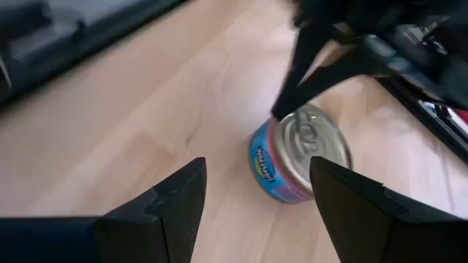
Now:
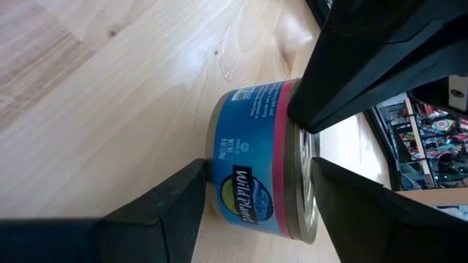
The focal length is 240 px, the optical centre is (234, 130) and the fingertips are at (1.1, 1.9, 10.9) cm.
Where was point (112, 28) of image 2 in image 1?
[188, 136]
